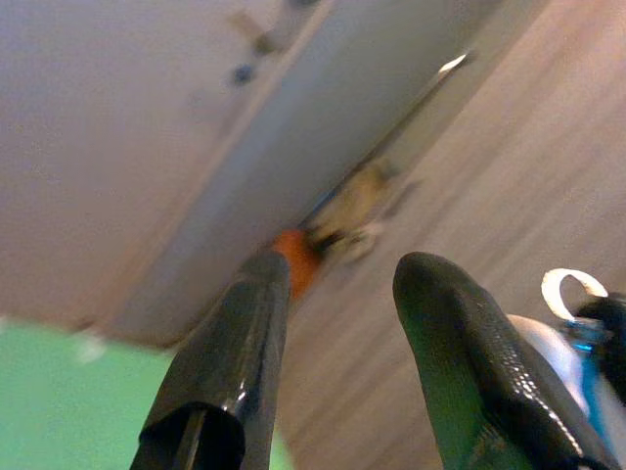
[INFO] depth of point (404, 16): 100 cm
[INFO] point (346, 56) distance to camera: 96 cm
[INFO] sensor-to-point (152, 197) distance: 86 cm
